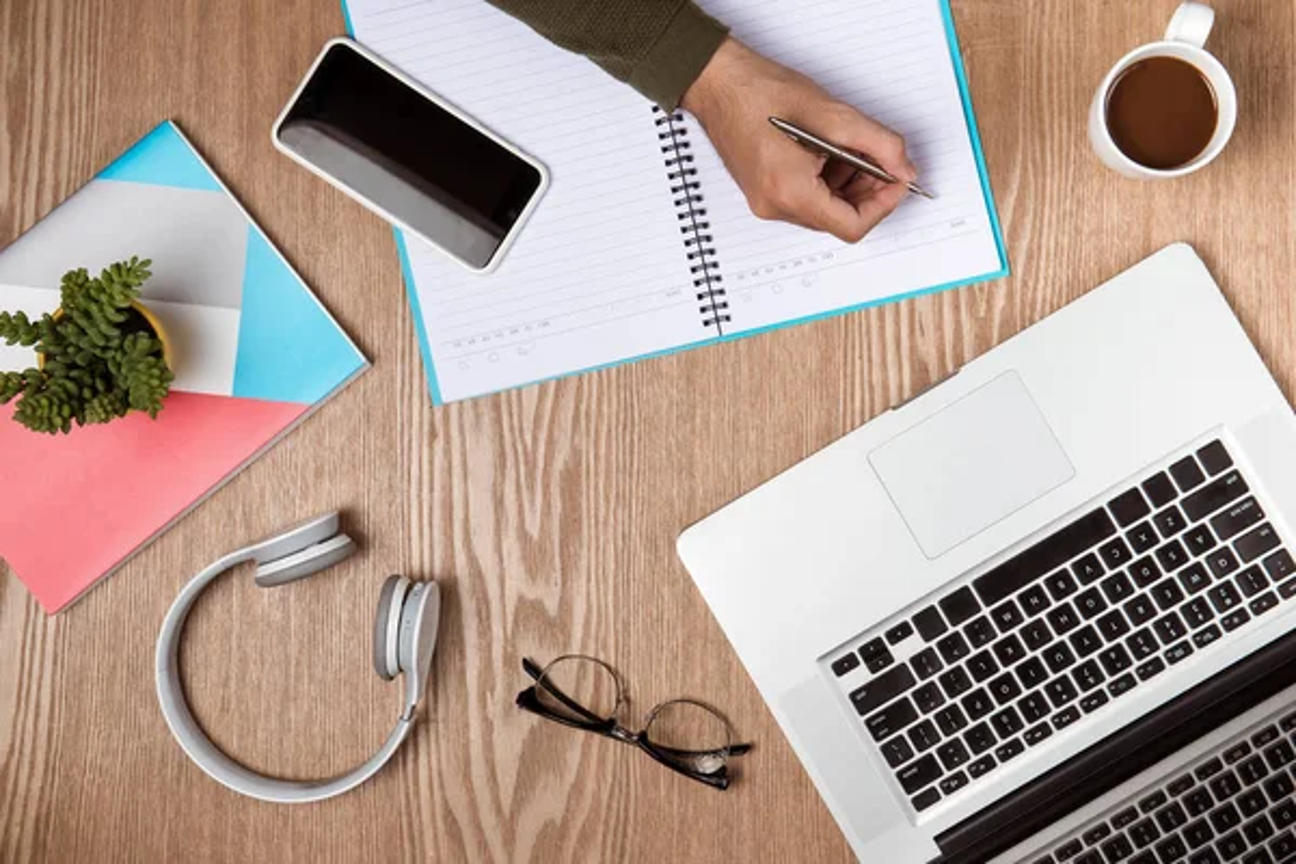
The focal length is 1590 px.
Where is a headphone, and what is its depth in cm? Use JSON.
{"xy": [389, 655], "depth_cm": 93.3}
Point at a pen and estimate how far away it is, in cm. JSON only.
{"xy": [843, 156], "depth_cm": 90.6}
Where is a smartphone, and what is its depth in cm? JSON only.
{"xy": [409, 156], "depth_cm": 96.4}
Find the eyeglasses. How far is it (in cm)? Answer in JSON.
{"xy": [664, 724], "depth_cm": 96.2}
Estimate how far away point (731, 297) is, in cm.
96.1
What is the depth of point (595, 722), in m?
0.95
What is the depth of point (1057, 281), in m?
0.95
